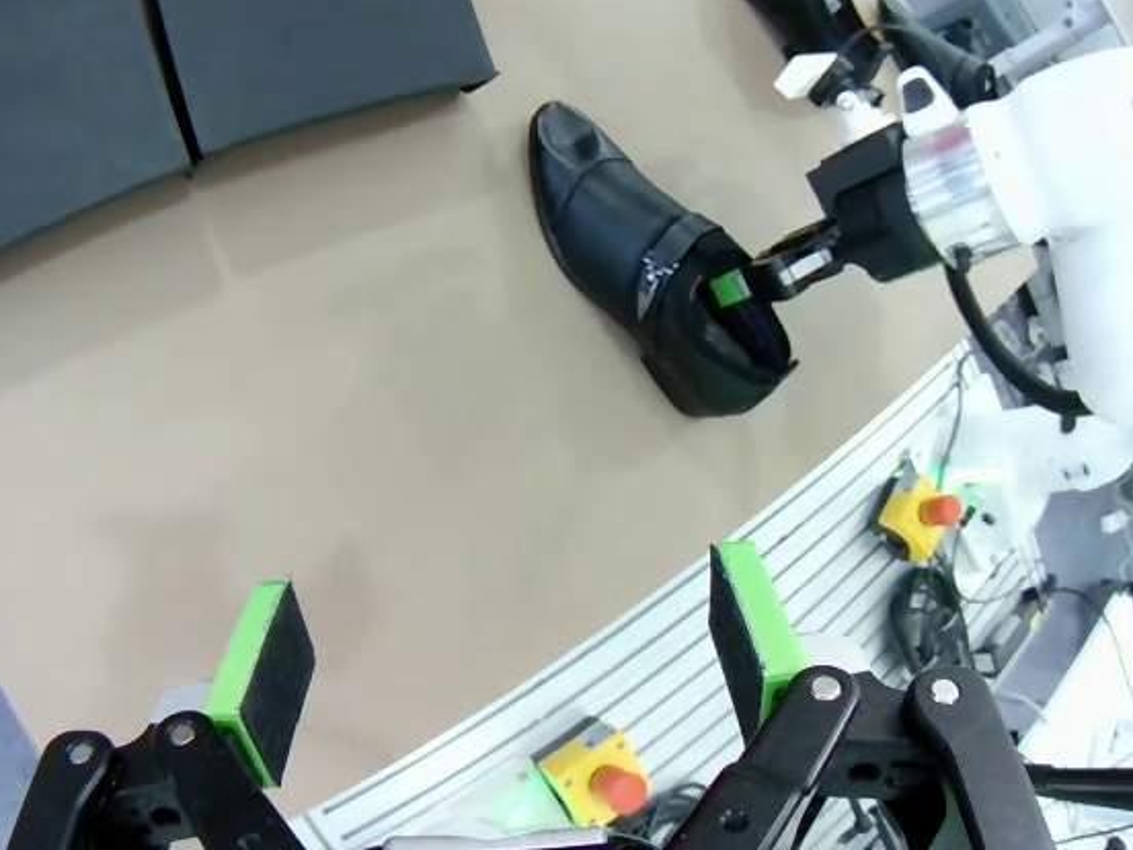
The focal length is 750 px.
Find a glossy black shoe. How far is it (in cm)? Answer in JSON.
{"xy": [645, 259], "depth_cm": 50.1}
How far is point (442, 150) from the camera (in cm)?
54.1
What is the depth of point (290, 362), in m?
0.473
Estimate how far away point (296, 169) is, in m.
0.499
